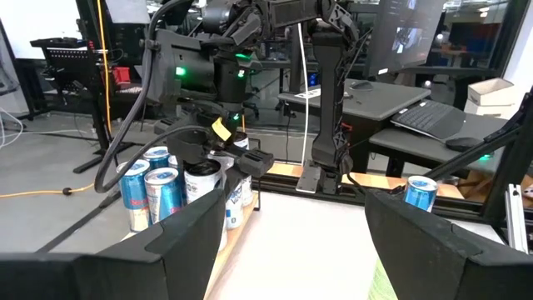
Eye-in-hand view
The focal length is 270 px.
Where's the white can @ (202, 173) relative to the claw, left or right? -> Left.
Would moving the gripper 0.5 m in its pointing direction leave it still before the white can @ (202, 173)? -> Nope.
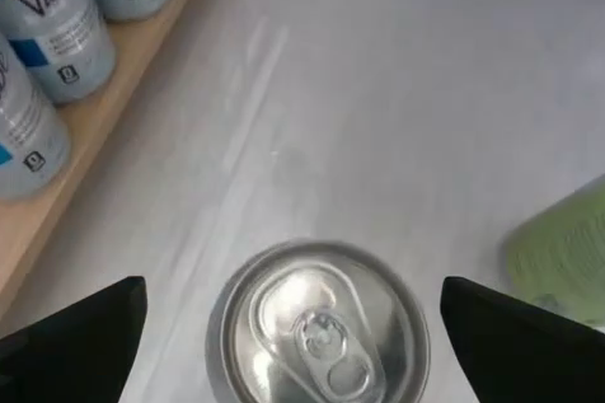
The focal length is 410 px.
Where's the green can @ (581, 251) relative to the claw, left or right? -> Right.
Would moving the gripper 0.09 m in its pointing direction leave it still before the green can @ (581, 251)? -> Nope.
